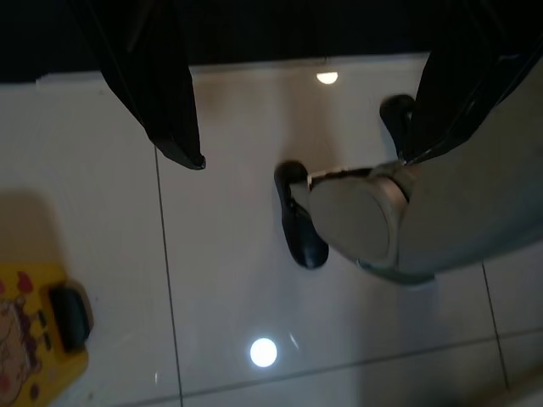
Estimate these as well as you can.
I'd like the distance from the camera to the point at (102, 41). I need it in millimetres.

around 63 mm

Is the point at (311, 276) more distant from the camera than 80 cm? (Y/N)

N

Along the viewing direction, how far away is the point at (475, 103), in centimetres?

around 7.6 cm

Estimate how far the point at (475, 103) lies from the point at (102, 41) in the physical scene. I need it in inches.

around 3.1 in

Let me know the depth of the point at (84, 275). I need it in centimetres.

around 53.8 cm

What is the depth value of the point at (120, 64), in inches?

around 2.6 in

